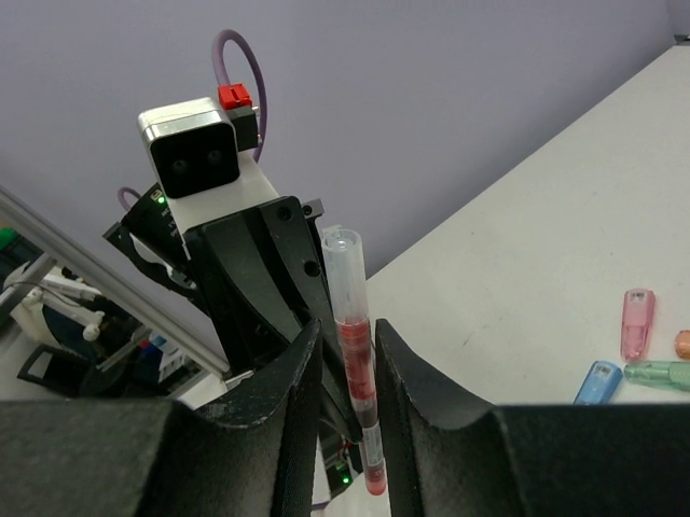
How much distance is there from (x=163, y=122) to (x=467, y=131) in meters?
0.64

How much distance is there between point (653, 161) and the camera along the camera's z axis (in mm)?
569

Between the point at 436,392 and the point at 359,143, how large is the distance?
2.197ft

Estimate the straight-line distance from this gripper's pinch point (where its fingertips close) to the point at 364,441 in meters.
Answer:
0.06

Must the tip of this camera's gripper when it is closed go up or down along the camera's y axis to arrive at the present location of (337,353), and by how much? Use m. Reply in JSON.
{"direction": "down", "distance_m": 0.020}

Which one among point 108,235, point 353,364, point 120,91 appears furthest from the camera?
point 120,91

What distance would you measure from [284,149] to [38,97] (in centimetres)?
33.9

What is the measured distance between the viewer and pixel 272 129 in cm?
66.9

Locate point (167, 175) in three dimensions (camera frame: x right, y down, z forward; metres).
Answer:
(-0.092, -0.044, 0.208)

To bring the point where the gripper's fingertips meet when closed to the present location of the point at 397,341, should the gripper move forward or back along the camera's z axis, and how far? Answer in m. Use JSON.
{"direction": "back", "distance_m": 0.034}

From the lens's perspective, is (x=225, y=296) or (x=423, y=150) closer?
(x=225, y=296)

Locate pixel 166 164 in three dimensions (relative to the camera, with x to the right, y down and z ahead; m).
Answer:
(-0.090, -0.049, 0.203)

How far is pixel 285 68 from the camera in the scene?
632 millimetres

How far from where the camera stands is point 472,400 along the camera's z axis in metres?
0.08

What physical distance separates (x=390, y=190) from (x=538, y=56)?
335mm

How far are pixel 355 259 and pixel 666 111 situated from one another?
2.359ft

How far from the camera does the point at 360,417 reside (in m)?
0.16

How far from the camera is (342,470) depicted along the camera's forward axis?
0.53 meters

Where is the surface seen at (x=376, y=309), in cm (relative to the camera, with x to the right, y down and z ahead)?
(3.9, 7.5, 71.3)

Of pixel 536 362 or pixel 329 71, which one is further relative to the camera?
pixel 329 71

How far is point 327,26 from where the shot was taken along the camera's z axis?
0.62 metres

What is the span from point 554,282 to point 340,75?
0.44 metres

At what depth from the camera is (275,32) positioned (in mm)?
607

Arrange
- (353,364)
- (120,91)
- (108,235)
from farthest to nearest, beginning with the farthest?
(120,91) > (108,235) > (353,364)

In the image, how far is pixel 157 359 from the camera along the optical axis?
1485mm

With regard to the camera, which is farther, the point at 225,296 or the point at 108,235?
the point at 108,235

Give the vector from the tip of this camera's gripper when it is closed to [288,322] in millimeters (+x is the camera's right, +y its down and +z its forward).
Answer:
(-28, 8, 43)
